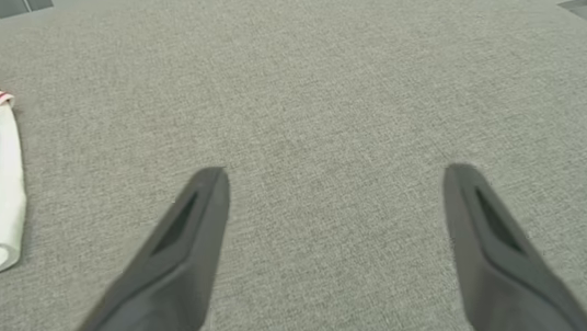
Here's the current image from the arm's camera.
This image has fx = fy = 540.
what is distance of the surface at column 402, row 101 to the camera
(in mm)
The surface at column 402, row 101 sits about 299mm away.

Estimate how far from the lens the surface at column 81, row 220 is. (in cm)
That's 25.0cm.

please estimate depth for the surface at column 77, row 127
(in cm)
30.0cm from the camera.

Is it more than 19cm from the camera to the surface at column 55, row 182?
Yes

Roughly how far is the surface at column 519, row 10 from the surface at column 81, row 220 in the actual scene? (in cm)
roughly 32.0cm

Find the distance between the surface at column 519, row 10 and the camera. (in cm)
The depth is 37.7cm.

